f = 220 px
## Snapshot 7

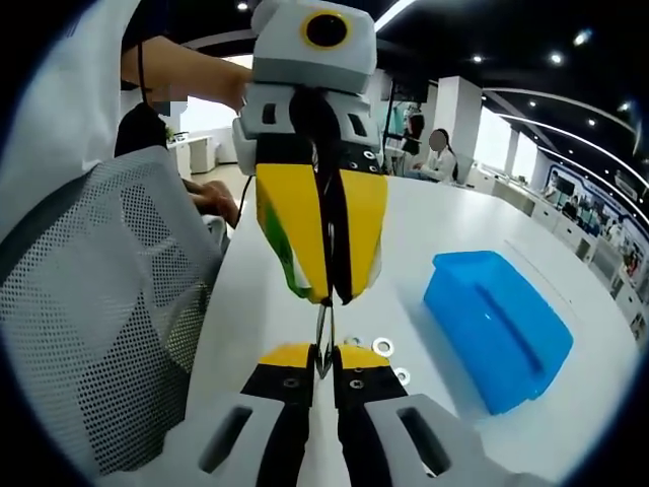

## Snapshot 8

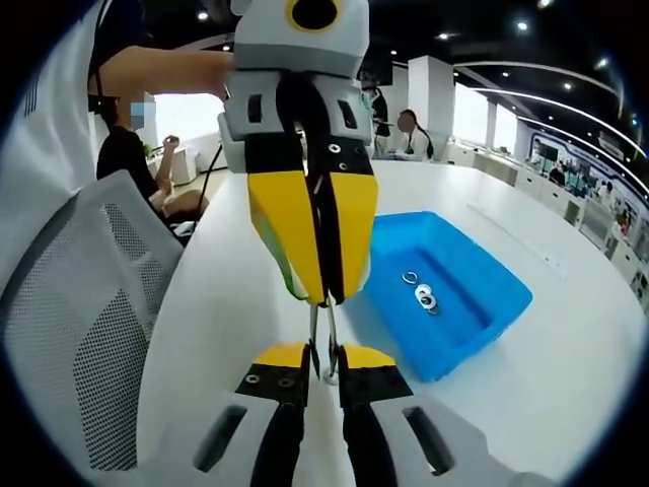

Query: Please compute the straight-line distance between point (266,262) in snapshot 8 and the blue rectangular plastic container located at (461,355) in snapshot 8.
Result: 0.22 meters
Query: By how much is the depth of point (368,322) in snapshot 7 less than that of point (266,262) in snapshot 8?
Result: 0.06 meters
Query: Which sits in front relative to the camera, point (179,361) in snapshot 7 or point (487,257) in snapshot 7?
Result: Point (179,361) in snapshot 7
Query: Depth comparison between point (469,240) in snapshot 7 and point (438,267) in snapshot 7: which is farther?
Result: Point (469,240) in snapshot 7
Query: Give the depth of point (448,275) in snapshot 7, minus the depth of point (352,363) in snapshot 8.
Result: 0.09 meters
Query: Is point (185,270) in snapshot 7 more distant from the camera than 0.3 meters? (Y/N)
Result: N
